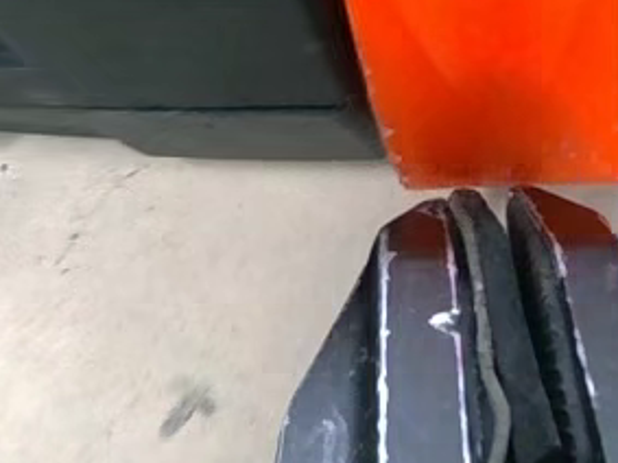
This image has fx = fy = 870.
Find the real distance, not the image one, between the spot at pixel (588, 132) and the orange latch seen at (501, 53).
About 1.4 centimeters.
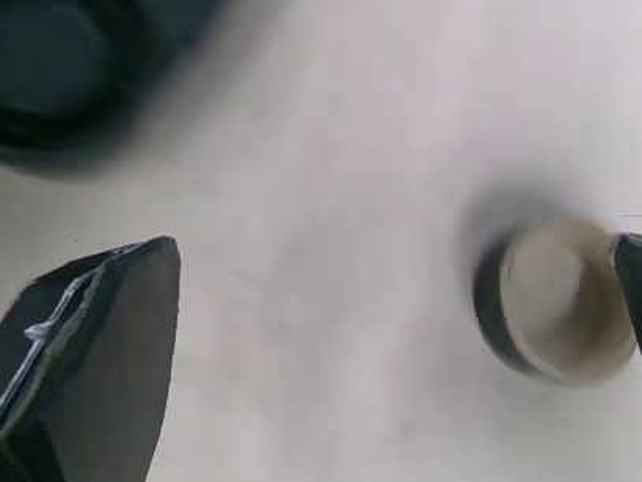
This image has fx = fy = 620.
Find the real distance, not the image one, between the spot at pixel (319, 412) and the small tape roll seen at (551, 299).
About 8.0 centimeters.
